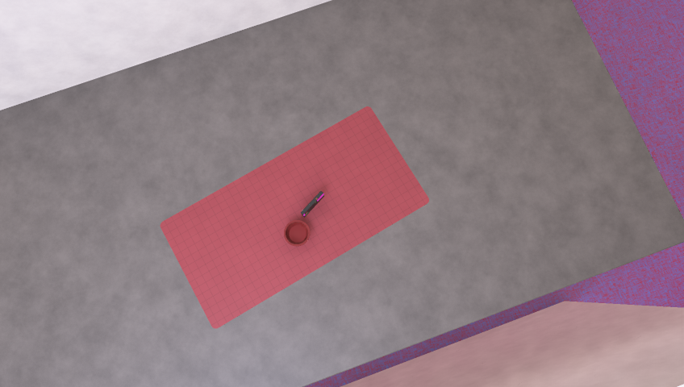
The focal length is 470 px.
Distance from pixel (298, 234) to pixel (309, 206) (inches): 3.0
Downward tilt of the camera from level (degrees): 79
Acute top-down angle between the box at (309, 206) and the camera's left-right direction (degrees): 48
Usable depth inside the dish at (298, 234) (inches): 0.7
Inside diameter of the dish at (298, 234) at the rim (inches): 2.1
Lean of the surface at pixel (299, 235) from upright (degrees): 90
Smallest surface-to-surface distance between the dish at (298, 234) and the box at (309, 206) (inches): 0.5
